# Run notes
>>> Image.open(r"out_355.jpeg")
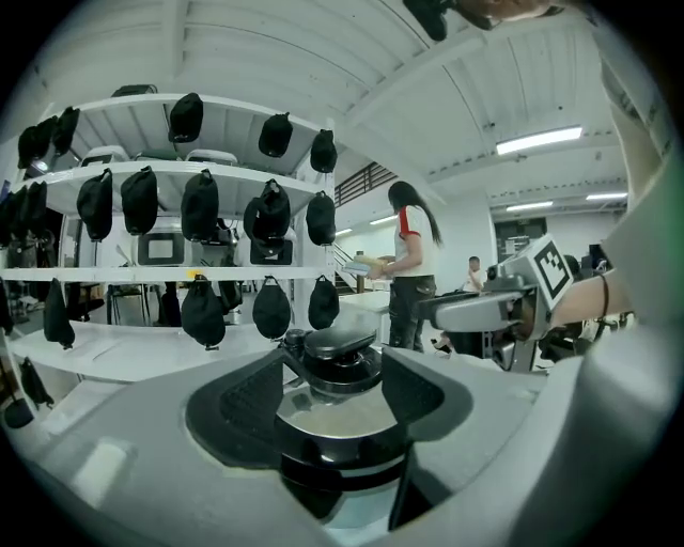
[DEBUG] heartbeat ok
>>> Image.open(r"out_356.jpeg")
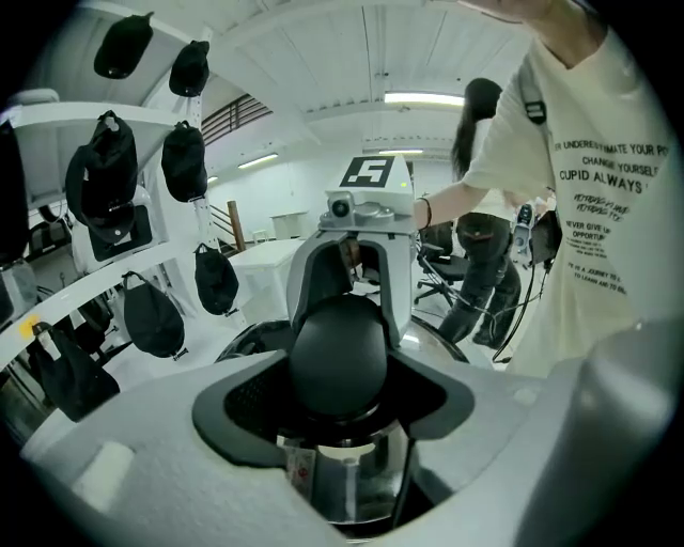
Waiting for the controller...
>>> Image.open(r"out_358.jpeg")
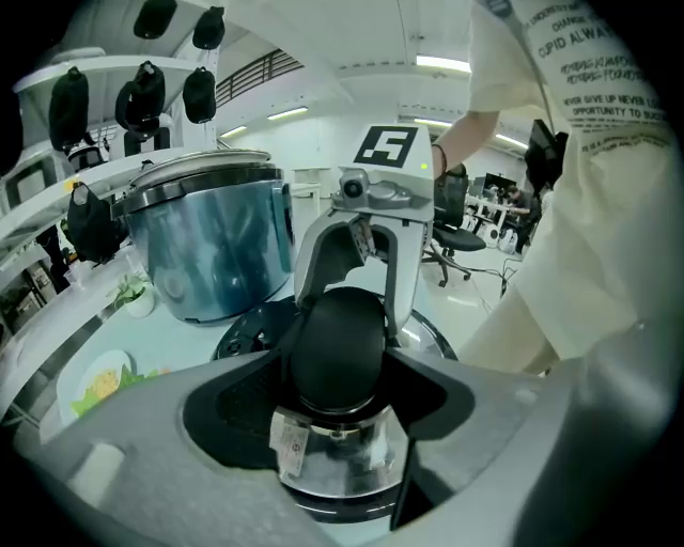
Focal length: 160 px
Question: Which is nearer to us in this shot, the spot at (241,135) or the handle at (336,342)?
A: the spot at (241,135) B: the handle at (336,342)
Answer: B: the handle at (336,342)

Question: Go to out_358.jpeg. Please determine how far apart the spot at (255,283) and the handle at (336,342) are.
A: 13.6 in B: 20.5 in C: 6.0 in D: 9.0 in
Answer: C: 6.0 in

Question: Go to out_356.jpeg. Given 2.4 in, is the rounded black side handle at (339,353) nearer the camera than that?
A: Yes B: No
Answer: B: No

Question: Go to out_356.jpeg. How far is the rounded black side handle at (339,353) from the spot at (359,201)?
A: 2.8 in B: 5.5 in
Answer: B: 5.5 in

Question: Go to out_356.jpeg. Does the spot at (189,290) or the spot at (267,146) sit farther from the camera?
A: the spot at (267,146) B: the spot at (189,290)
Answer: A: the spot at (267,146)

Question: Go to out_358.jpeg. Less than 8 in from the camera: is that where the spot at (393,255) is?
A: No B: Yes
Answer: B: Yes

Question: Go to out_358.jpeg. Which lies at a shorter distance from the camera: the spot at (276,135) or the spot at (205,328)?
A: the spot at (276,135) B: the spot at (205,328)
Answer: B: the spot at (205,328)

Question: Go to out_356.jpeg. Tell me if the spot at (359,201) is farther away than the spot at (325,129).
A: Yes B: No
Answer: B: No

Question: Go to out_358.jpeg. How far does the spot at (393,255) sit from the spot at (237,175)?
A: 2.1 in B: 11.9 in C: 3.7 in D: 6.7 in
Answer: D: 6.7 in

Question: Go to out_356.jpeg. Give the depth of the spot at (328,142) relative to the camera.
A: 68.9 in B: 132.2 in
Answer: B: 132.2 in

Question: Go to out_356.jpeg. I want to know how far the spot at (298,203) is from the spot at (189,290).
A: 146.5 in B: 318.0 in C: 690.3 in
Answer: A: 146.5 in

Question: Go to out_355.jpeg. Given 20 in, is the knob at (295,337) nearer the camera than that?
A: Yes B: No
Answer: A: Yes

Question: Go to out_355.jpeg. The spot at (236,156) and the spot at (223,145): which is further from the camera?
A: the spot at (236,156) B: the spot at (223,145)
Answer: A: the spot at (236,156)

